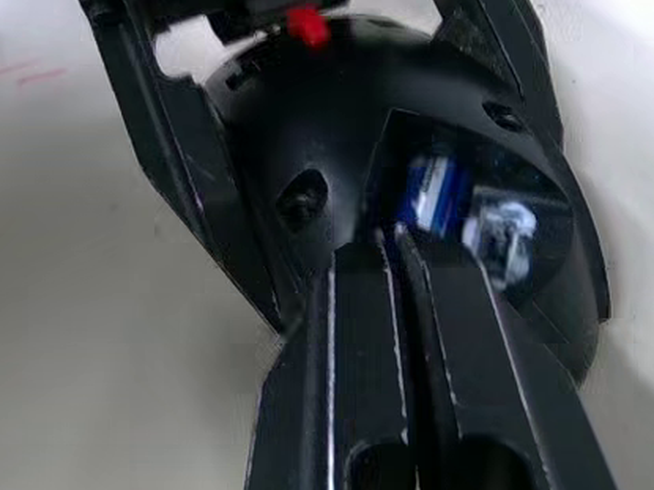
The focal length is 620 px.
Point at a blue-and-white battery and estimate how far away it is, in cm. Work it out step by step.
Location: (434, 208)
Endpoints: (407, 188), (467, 202)
Span in the image = √((467 − 407)² + (202 − 188)²) = 62 px
True span ≈ 1.1 cm
Depth = focal length × true span ÷ span in the image = 620 × 1.1 ÷ 62 = 11.0 cm
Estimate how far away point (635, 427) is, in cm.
10.1
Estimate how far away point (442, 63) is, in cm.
12.6
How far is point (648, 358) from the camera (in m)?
0.109
